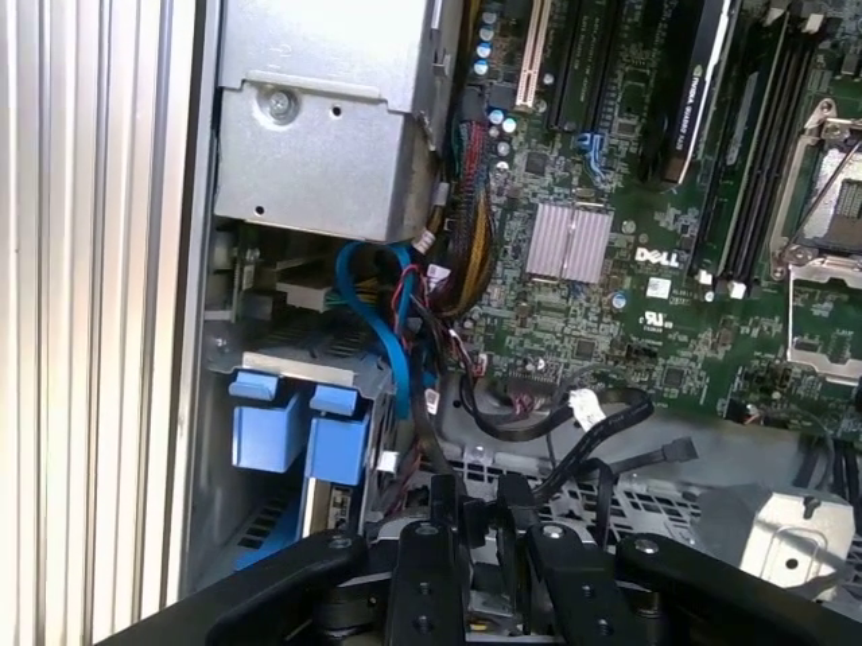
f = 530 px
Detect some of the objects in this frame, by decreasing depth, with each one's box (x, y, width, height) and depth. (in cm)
1. black sleeved cable: [792, 436, 27, 53], 34.9 cm
2. black sleeved cable: [832, 441, 17, 58], 34.1 cm
3. black sleeved cable: [610, 437, 89, 39], 33.2 cm
4. green motherboard: [465, 1, 397, 439], 32.6 cm
5. silver heatsink: [527, 205, 86, 79], 31.1 cm
6. blue flat cable: [576, 132, 30, 51], 29.6 cm
7. black sleeved cable: [579, 458, 37, 92], 28.3 cm
8. blue flat cable: [335, 241, 81, 178], 24.6 cm
9. black sleeved cable: [411, 349, 46, 126], 23.8 cm
10. black sleeved cable: [533, 388, 122, 118], 20.7 cm
11. silver metal power supply: [214, 0, 248, 242], 17.8 cm

